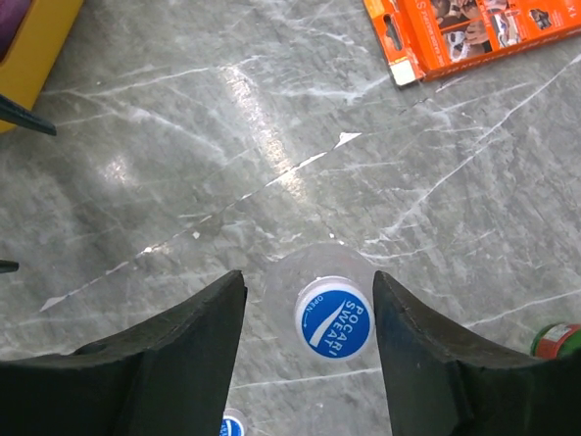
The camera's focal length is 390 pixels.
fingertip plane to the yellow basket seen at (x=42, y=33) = 0.236 metres
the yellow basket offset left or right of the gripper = 0.221 metres left
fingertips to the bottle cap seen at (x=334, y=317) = 0.020 metres
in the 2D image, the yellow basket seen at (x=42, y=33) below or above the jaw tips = above
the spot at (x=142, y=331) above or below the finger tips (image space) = below
